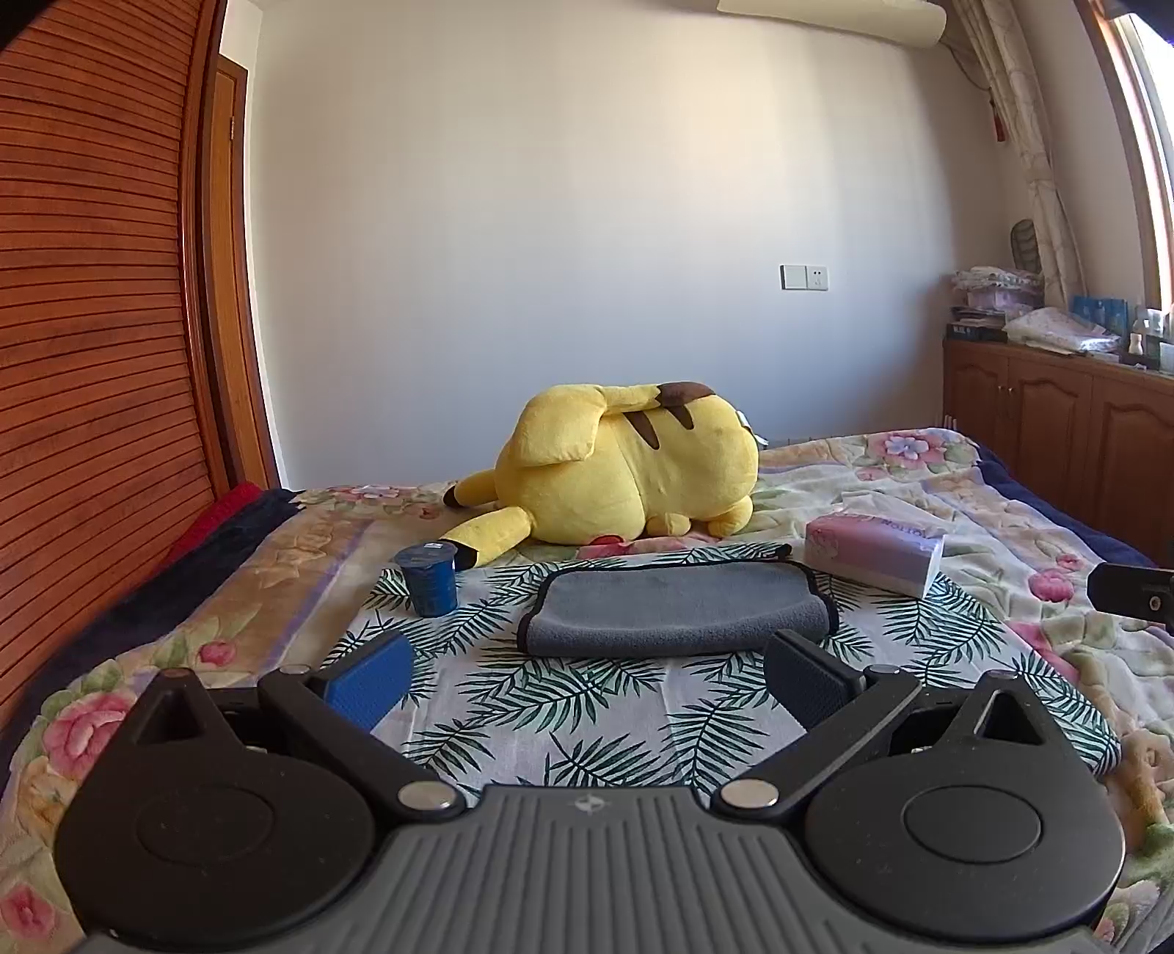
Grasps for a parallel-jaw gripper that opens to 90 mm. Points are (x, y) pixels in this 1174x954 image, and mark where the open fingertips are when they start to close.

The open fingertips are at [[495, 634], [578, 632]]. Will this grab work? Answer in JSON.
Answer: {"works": false, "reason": "finger_hits_object"}

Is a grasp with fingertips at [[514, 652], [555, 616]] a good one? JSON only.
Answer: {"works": true}

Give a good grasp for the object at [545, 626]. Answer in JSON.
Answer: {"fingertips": [[539, 652], [565, 620]]}

